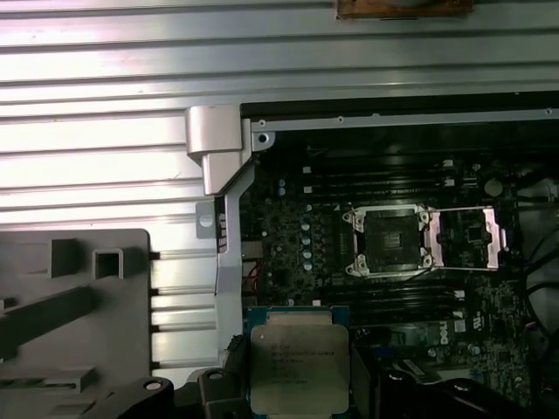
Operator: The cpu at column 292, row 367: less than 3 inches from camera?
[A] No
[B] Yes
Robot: A
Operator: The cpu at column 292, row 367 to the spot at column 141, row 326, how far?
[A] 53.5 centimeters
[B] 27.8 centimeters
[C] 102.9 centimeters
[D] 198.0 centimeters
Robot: B
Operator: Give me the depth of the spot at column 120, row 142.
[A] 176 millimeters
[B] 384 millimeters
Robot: B
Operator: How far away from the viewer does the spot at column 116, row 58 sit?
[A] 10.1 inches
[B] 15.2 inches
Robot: B
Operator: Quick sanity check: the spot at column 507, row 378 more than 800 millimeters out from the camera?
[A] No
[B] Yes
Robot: A
